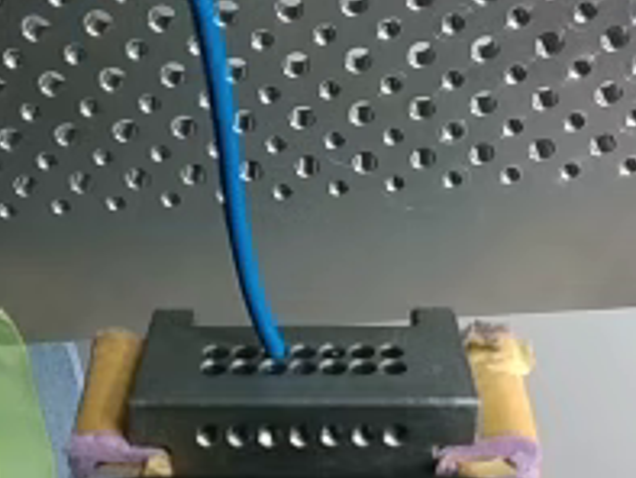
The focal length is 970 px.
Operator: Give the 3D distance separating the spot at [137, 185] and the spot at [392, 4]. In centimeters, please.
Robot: Around 11.0 centimeters.
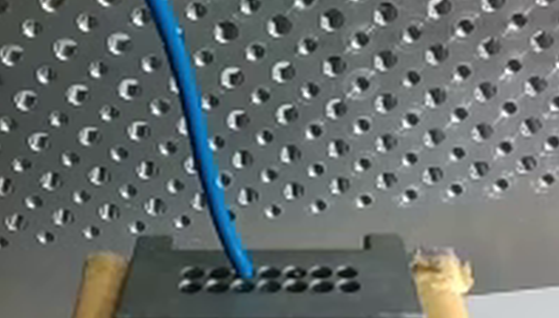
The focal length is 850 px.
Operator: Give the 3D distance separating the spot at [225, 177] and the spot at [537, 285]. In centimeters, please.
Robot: Around 16.5 centimeters.
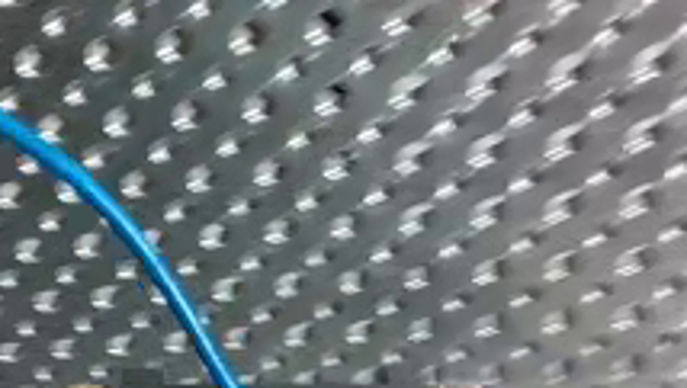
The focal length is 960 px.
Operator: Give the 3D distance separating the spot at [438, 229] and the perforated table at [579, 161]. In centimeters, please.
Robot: Around 4.3 centimeters.
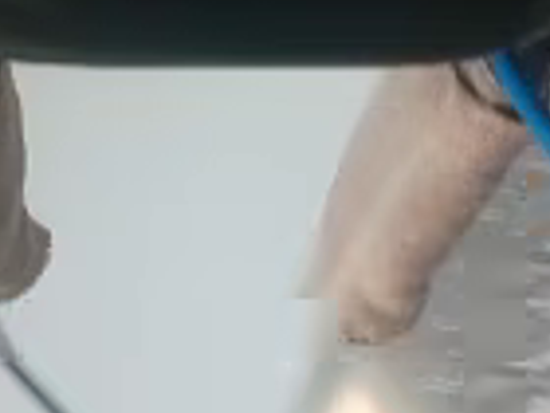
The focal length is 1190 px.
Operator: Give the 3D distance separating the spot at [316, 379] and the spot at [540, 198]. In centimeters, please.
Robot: Around 9.5 centimeters.
